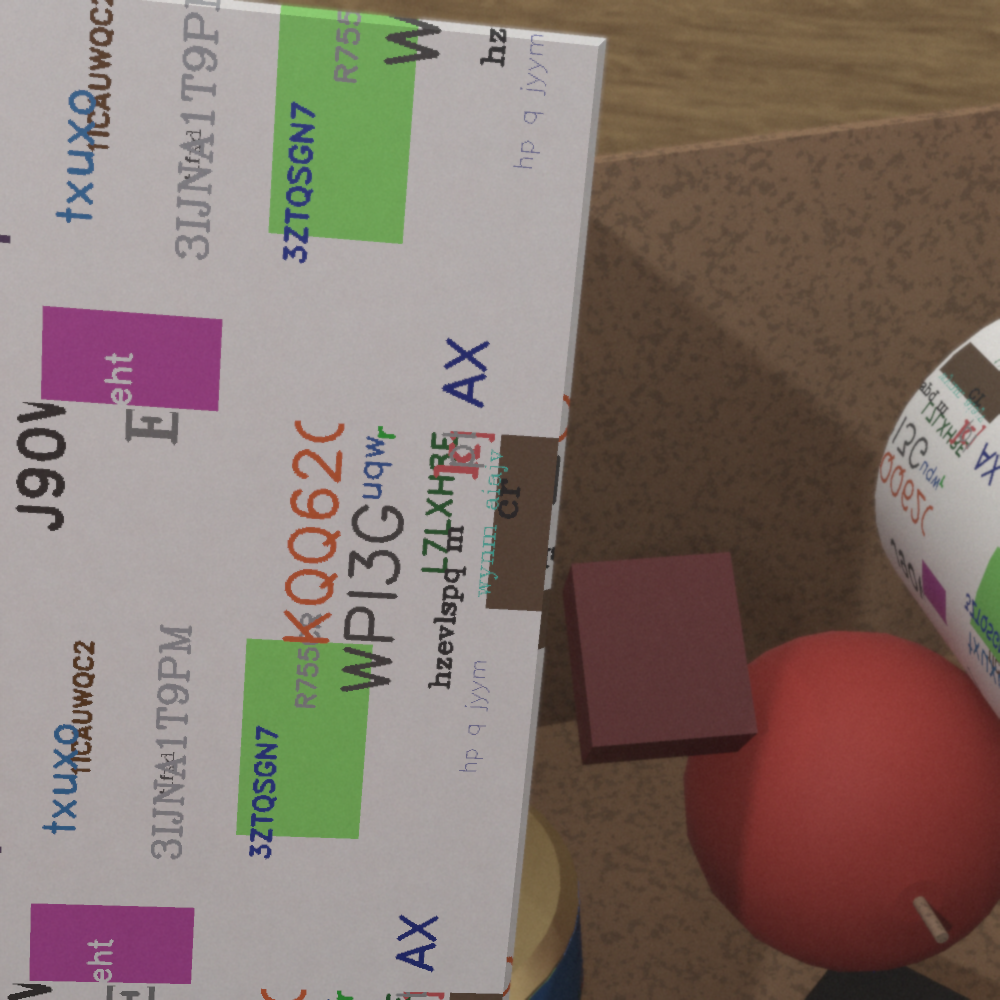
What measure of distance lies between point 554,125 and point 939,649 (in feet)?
1.161

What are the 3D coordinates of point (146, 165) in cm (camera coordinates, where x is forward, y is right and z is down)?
(13.1, -3.0, -2.9)

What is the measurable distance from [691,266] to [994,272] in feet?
0.268

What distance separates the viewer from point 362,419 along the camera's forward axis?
0.139 metres

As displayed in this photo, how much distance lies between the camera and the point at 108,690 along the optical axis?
0.142 meters

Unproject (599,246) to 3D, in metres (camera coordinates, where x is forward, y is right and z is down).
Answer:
(0.368, 0.024, -0.061)

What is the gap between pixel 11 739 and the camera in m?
0.143

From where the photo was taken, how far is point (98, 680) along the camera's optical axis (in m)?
0.142

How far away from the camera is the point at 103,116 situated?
0.130 meters

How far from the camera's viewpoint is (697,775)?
0.314m

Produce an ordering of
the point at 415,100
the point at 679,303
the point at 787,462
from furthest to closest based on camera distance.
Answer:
1. the point at 787,462
2. the point at 679,303
3. the point at 415,100

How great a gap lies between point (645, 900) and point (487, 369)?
27.2 cm

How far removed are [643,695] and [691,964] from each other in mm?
110

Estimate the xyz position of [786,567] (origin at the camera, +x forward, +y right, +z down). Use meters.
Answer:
(0.429, 0.081, 0.019)

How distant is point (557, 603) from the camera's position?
421 mm

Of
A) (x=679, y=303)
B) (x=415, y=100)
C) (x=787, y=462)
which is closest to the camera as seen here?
(x=415, y=100)

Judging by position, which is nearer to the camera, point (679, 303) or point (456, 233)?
point (456, 233)

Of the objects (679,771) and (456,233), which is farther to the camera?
(679,771)

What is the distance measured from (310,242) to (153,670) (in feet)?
0.139

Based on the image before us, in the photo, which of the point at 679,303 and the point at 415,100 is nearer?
the point at 415,100

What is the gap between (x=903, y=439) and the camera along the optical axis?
12.44 inches

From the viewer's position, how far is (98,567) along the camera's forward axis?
140 millimetres

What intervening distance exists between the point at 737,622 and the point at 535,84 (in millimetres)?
176
